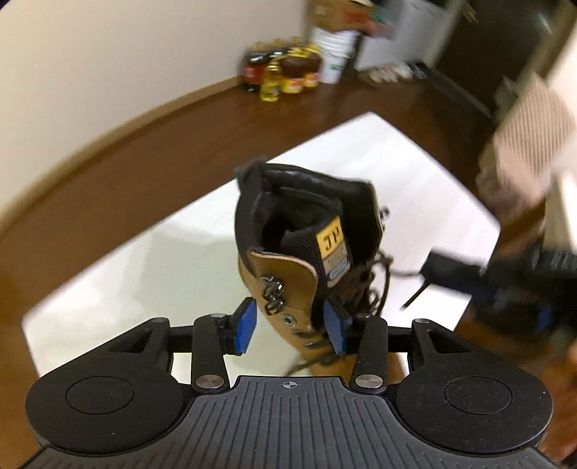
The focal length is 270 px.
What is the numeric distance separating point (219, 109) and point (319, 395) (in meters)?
1.69

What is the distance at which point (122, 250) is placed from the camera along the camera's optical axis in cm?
30.4

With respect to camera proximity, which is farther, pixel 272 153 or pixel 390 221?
pixel 272 153

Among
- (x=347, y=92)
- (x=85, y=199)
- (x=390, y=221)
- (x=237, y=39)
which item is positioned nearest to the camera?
(x=390, y=221)

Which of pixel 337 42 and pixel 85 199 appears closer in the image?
pixel 85 199

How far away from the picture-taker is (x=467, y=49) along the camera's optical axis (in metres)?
2.07

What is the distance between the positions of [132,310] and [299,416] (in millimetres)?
297

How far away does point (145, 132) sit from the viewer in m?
1.31

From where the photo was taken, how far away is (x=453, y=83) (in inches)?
98.26

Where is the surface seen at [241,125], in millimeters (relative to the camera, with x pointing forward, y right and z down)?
(1419, -274, -637)

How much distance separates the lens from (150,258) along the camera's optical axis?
30.9cm

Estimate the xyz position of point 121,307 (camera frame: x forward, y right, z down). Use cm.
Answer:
(27.2, -20.2, 8.3)

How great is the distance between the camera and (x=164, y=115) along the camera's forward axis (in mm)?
1394

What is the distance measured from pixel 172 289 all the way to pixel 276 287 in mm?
195

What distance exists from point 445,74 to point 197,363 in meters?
3.76

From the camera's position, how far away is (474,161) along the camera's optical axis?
168.7cm

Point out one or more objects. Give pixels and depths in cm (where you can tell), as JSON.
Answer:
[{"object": "brown lace", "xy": [387, 274]}, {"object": "white table", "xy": [173, 259], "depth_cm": 31.4}, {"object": "white bucket", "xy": [337, 51], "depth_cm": 156.8}, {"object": "dark wooden floor", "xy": [108, 173], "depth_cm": 114.3}]

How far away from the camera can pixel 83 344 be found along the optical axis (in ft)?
0.78
